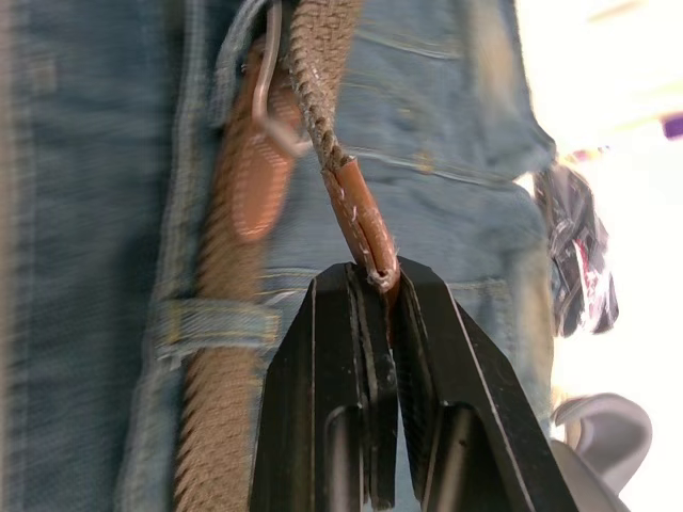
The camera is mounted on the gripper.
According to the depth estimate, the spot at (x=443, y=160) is 11.0 inches from the camera.
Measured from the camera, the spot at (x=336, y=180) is 3.1 inches away.
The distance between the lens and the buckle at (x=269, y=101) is 5.0 inches.
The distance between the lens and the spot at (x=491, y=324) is 11.1 inches.
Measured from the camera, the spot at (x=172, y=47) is 5.0 inches away.
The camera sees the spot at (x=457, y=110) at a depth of 12.0 inches.
